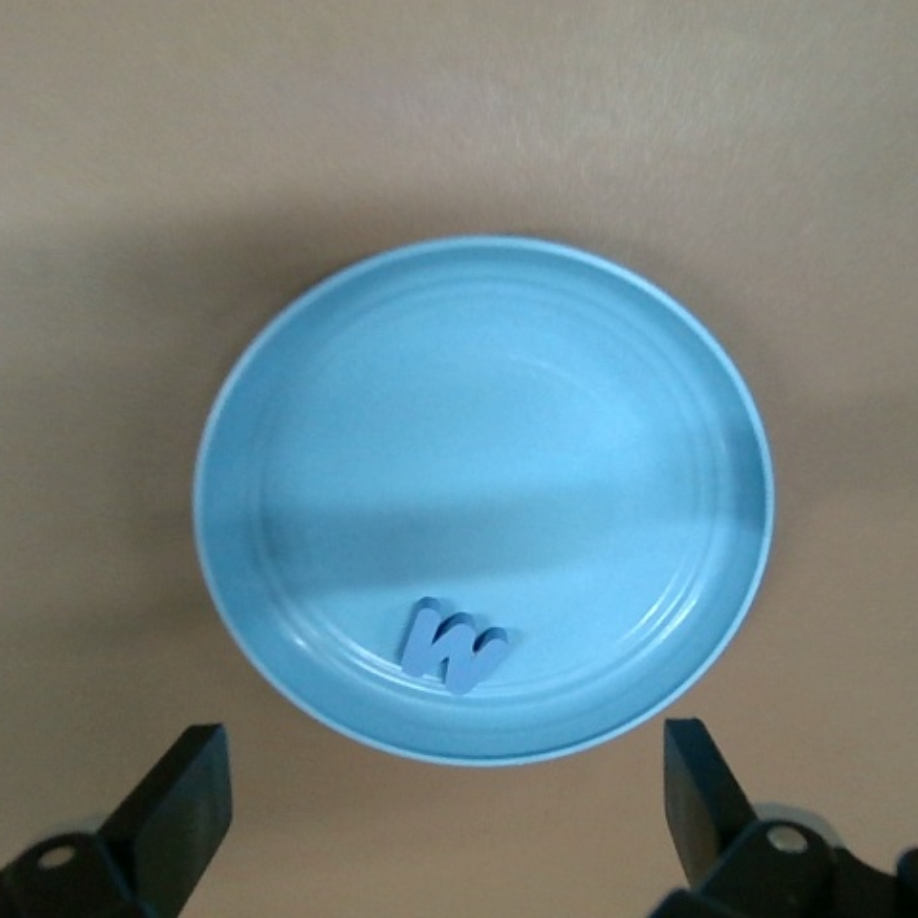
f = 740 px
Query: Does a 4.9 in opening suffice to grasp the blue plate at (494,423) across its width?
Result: Nope.
